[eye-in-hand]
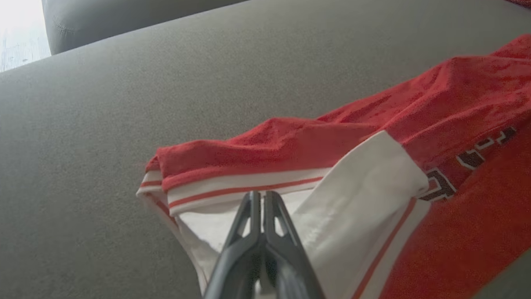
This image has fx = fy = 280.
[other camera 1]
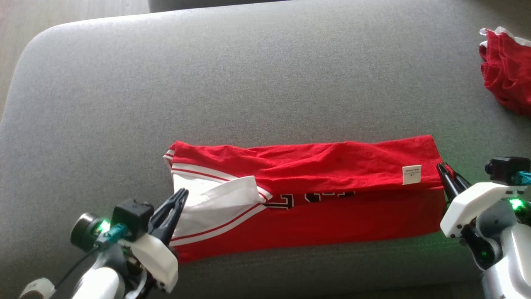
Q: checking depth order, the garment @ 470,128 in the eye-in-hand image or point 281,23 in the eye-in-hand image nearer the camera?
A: garment @ 470,128 in the eye-in-hand image
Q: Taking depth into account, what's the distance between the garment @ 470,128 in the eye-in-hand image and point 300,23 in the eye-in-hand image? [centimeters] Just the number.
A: 23.5
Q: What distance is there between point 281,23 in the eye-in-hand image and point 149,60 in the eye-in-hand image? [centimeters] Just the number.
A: 16.7
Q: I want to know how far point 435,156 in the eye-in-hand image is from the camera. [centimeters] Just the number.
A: 20.8
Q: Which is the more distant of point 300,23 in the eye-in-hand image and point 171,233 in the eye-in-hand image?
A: point 300,23 in the eye-in-hand image
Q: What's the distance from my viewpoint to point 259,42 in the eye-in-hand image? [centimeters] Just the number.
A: 33.6
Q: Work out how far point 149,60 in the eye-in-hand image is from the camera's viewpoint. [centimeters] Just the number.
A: 32.1
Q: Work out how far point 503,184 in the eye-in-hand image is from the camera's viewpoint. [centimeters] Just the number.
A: 20.6
